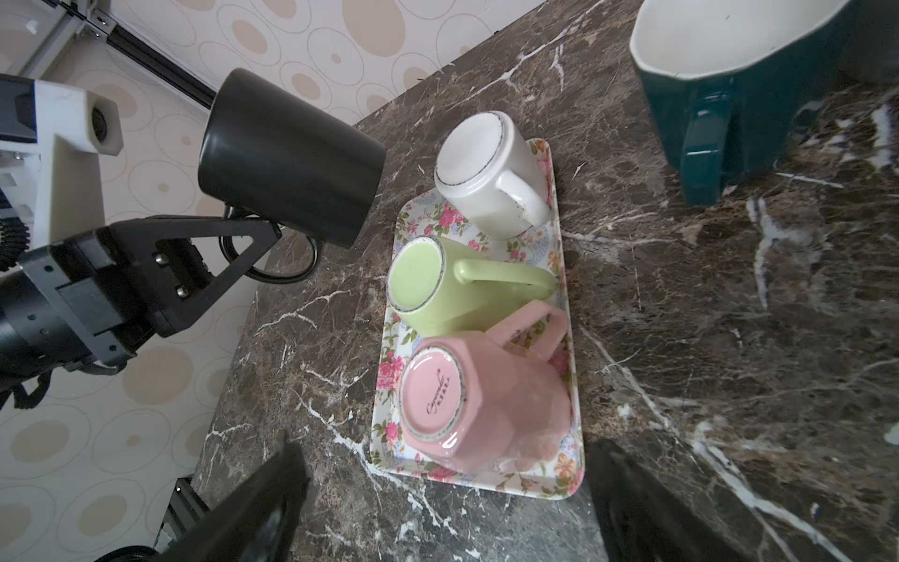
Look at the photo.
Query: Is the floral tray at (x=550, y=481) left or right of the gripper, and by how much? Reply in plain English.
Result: Maybe 7.1 centimetres right.
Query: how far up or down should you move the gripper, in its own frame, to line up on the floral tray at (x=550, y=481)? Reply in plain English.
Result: Move 12.8 centimetres down.
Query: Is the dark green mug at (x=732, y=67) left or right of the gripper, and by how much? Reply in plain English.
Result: Maybe 12.2 centimetres right.
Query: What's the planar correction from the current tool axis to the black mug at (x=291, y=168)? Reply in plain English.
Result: In gripper coordinates, pointing the fingers straight at the black mug at (x=291, y=168) calls for a shift of 9.6 centimetres left and 5.9 centimetres up.
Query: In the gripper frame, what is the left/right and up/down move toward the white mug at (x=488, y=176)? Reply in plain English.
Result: It's 3.0 centimetres right and 4.4 centimetres up in the gripper's frame.
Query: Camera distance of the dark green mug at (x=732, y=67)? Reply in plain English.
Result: Approximately 13.6 centimetres.
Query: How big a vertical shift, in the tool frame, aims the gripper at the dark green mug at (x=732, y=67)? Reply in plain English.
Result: Around 10.4 centimetres up, I think.
